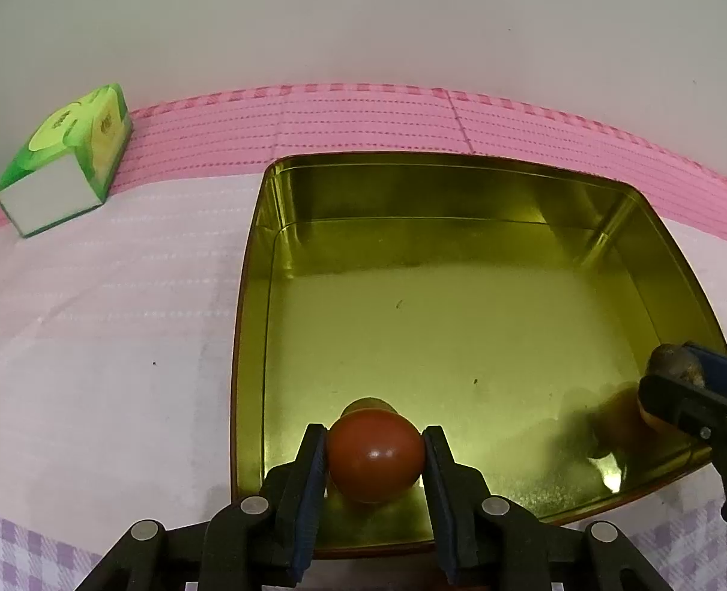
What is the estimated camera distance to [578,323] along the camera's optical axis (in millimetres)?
186

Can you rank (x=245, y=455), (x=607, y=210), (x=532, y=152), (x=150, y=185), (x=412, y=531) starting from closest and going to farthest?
(x=245, y=455) → (x=412, y=531) → (x=607, y=210) → (x=150, y=185) → (x=532, y=152)

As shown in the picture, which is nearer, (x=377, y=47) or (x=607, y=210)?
(x=607, y=210)

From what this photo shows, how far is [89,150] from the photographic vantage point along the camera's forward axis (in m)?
0.209

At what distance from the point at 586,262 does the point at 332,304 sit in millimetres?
169

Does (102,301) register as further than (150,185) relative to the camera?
No

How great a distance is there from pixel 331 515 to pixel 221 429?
0.060 metres

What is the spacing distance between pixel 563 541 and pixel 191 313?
0.616ft

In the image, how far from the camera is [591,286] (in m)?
0.203

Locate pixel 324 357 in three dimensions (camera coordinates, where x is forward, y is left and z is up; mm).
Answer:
(170, 18, -29)

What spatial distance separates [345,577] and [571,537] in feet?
0.309

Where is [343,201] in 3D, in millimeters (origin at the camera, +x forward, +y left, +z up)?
(206, 12, 54)

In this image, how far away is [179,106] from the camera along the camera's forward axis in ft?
1.047

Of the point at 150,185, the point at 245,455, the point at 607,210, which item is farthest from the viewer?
the point at 150,185

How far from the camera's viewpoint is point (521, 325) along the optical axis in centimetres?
18.4

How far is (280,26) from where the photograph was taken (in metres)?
0.287

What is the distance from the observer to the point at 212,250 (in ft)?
0.677

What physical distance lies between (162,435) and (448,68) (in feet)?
1.294

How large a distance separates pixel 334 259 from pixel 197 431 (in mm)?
115

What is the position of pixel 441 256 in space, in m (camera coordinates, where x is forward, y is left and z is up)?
(0.208, -0.045, 0.023)

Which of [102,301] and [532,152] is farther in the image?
[532,152]

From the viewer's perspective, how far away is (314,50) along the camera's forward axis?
0.310 metres

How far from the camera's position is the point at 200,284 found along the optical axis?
0.629 ft
